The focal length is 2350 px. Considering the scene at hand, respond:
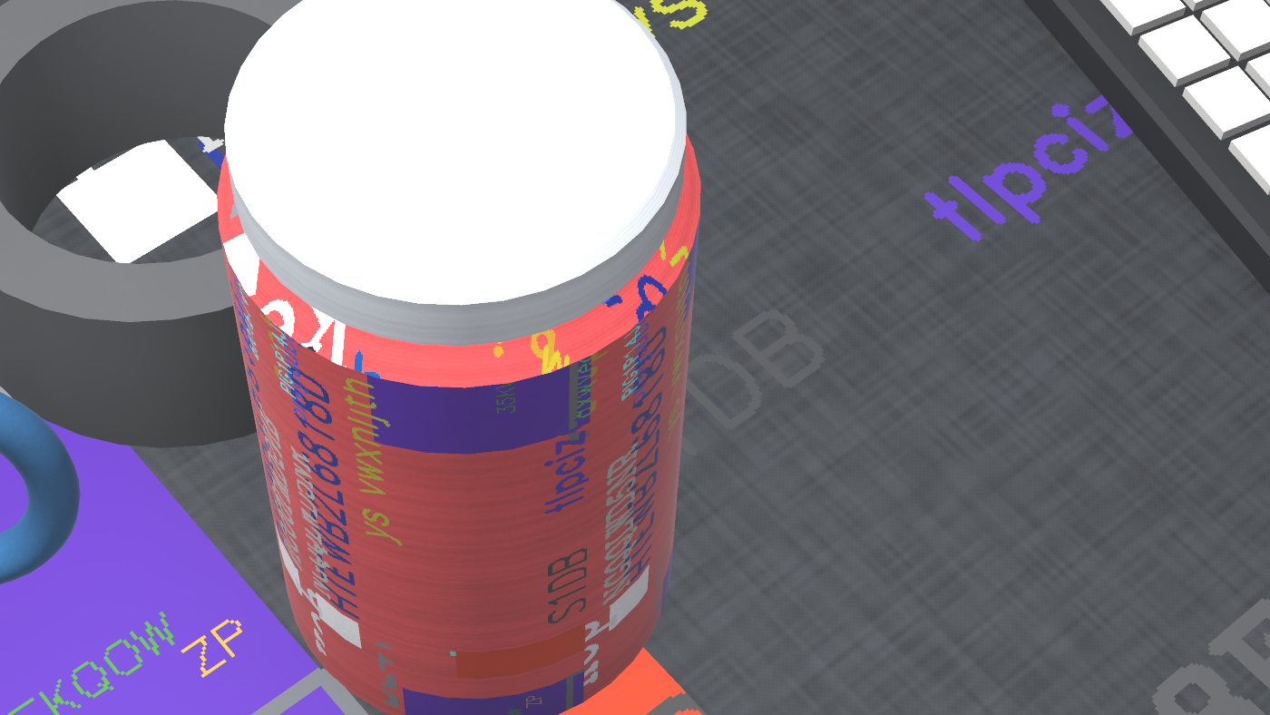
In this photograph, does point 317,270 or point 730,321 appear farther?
point 730,321

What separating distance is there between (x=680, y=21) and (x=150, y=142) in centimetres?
13.8

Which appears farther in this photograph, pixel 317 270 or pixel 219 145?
pixel 219 145

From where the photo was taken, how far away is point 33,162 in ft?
1.80

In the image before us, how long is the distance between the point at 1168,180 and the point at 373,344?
0.879 feet

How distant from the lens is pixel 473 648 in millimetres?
452

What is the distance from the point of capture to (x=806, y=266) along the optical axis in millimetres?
560

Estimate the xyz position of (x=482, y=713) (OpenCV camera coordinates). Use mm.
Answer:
(-31, 72, 475)

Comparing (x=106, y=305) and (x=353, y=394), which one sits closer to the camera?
(x=353, y=394)

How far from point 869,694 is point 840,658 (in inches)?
0.40

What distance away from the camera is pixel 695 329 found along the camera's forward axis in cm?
54.9

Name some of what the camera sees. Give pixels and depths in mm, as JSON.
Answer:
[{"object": "jar", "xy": [465, 337], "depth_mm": 374}]

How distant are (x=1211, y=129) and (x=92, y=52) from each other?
26.7cm

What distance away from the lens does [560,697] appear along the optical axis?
47.8 cm

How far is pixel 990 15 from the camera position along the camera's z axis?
60.9 cm

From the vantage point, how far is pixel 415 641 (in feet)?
1.48

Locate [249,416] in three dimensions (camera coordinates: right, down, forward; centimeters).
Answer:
(-8.6, 1.3, 52.3)

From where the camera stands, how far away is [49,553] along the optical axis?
0.47 meters
